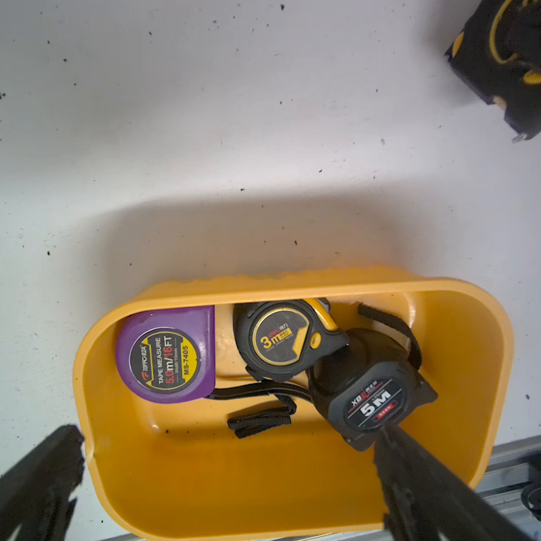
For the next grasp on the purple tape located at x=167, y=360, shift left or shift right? Left.
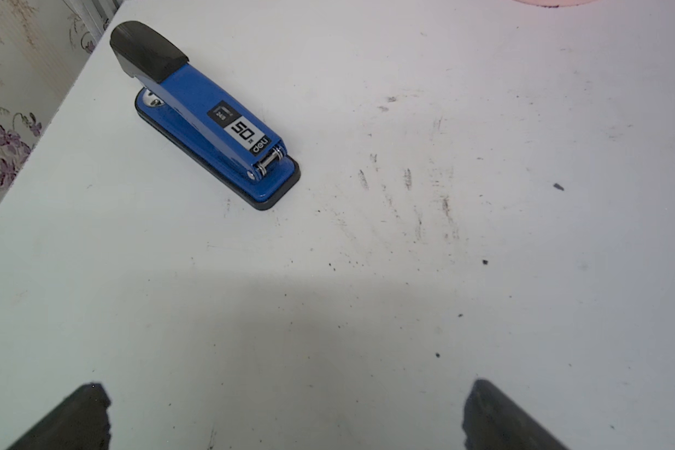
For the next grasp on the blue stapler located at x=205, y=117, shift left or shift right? Left.
